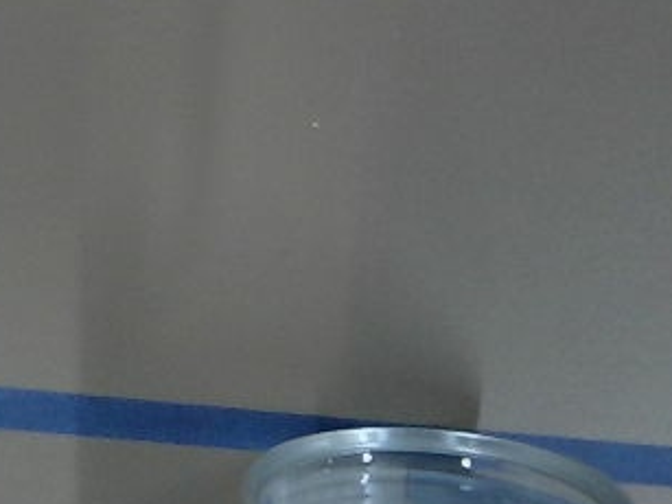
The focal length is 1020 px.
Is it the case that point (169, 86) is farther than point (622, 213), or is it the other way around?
point (622, 213)

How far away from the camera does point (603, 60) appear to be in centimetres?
24.4

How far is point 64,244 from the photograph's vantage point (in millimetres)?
229

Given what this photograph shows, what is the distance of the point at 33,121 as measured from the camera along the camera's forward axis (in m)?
0.224

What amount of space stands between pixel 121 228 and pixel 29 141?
0.095 ft

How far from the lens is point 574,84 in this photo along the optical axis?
243mm

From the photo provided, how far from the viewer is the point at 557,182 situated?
24.5 cm

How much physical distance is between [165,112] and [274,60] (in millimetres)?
28

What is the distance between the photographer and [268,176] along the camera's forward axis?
234 millimetres

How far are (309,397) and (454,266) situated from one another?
4.6cm

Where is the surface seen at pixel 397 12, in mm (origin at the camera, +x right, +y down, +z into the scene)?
(14, -55, 235)

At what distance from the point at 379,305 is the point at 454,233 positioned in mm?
24

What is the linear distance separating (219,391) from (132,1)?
92mm

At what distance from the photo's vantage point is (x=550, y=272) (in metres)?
0.248

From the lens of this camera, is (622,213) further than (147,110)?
Yes

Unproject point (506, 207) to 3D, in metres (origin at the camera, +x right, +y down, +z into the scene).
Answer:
(0.040, -0.011, 0.244)

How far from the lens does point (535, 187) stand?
245 millimetres

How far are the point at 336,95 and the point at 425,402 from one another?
7.5cm

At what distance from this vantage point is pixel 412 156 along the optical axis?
0.785 feet

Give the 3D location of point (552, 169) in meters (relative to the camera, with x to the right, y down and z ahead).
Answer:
(0.050, -0.019, 0.245)
